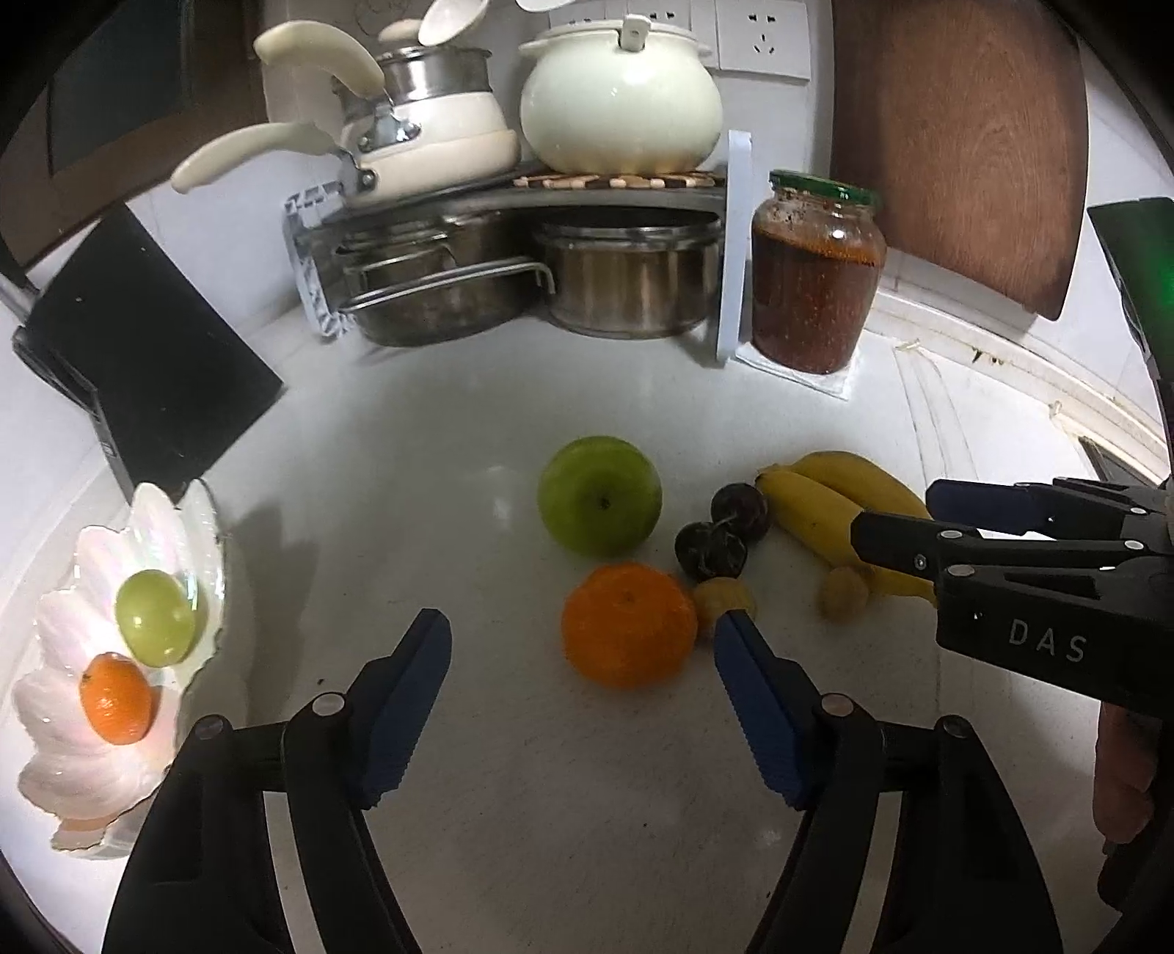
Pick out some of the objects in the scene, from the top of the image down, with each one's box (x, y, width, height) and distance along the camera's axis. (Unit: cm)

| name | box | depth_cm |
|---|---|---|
| glass jar | [752, 170, 135, 204] | 22.6 |
| stainless steel pot | [536, 208, 186, 130] | 29.9 |
| stainless steel pot | [335, 211, 220, 135] | 29.4 |
| green apple | [538, 436, 124, 122] | 16.9 |
| yellow banana | [756, 465, 180, 137] | 17.6 |
| dark purple plum | [710, 483, 60, 63] | 18.4 |
| dark purple plum | [674, 522, 74, 61] | 16.8 |
| small brown longan | [817, 566, 52, 58] | 15.5 |
| small brown longan | [693, 577, 64, 62] | 15.4 |

